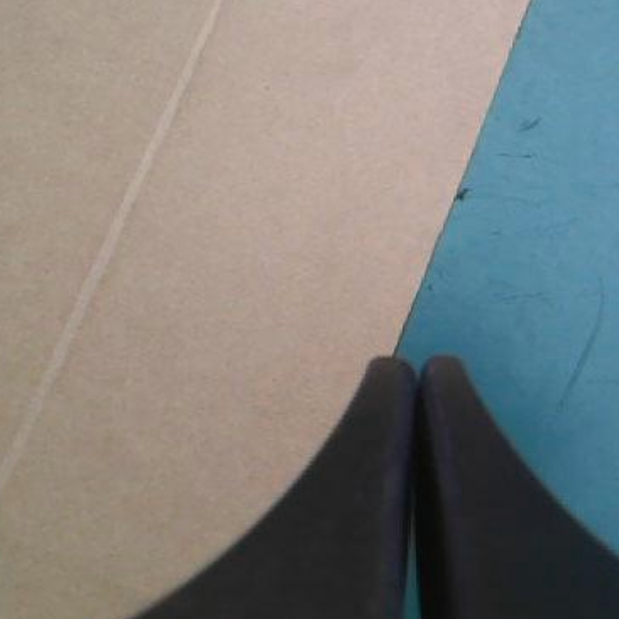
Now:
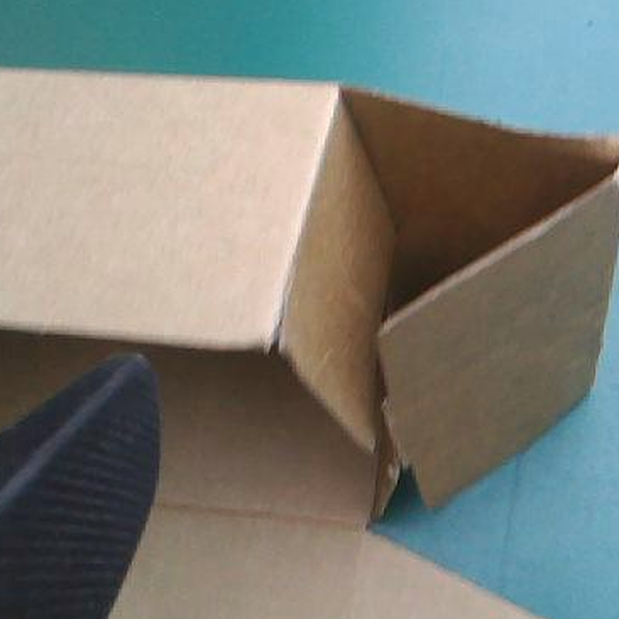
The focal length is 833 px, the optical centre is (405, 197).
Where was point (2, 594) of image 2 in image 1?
on the gripper
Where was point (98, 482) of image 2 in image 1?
on the gripper
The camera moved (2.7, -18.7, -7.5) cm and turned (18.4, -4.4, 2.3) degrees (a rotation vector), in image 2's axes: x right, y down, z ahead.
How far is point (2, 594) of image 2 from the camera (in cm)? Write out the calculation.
In image 1: it moves with the camera, so can't triangulate
Depth by eye: about 7.9 cm
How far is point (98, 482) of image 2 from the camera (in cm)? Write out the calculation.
In image 1: it moves with the camera, so can't triangulate
Depth by eye: about 10.1 cm
